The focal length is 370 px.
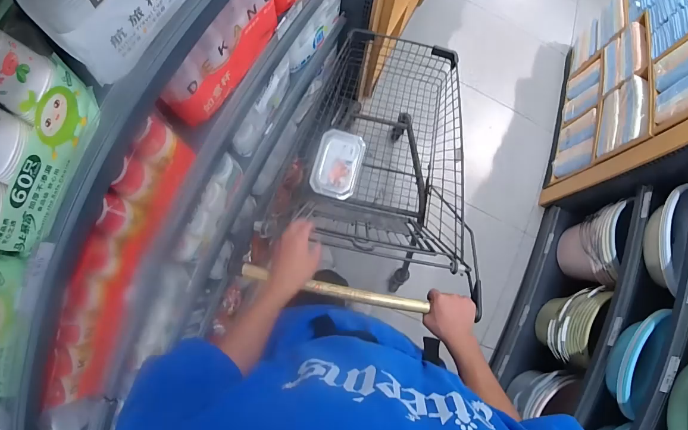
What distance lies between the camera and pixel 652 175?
970 millimetres

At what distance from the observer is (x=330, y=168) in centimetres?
122.8

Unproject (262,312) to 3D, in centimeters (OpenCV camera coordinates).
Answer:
(-13.8, 16.5, 59.3)

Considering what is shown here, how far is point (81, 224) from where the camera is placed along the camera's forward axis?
38.3 centimetres

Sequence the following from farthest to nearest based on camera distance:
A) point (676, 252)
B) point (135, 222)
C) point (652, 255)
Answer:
point (652, 255) > point (676, 252) > point (135, 222)

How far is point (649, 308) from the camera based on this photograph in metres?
0.912

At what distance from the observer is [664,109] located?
889 millimetres

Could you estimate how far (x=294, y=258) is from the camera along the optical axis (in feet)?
2.161

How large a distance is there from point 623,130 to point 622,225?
1.303 ft

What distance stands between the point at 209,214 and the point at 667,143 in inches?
57.09

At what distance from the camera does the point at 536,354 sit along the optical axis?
5.023ft

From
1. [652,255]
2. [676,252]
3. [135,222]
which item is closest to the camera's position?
[135,222]

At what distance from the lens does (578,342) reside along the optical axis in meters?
1.135

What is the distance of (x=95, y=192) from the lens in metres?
0.383

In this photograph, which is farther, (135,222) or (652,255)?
(652,255)

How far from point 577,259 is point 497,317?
0.513m

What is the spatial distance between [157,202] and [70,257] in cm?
24.4

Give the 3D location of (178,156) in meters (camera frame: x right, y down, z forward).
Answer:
(-0.301, -0.099, 0.613)

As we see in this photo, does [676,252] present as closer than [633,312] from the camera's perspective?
Yes

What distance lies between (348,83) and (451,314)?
100.4 centimetres

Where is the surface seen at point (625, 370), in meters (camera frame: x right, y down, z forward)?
(0.844, 0.517, 0.809)

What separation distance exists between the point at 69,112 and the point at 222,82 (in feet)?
1.201
